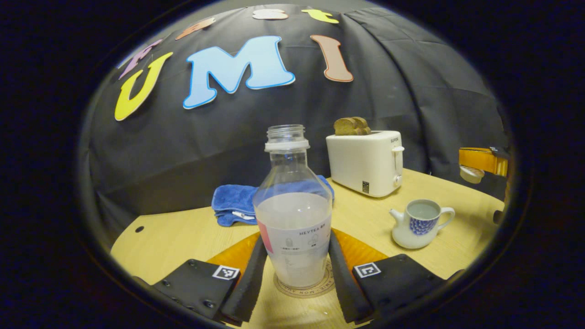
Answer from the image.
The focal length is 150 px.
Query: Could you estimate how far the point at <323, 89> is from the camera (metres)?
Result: 0.428 metres.
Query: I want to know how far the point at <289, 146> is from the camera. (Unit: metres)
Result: About 0.099 metres from the camera.
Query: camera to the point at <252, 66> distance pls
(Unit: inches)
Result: I'd estimate 14.9 inches.
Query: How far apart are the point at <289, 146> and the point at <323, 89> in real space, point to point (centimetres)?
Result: Estimated: 44.9 centimetres.
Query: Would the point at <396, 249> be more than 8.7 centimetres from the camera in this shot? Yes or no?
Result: yes
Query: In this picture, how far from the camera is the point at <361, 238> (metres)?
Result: About 0.216 metres from the camera.
